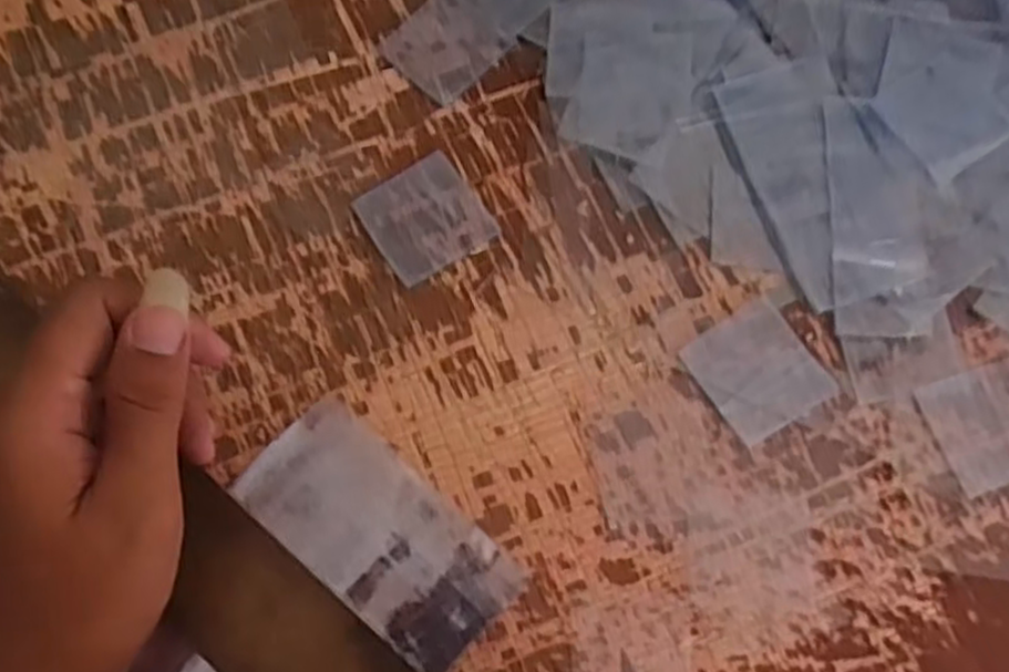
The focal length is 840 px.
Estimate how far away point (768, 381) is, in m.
0.332
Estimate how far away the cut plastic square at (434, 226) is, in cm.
35.3
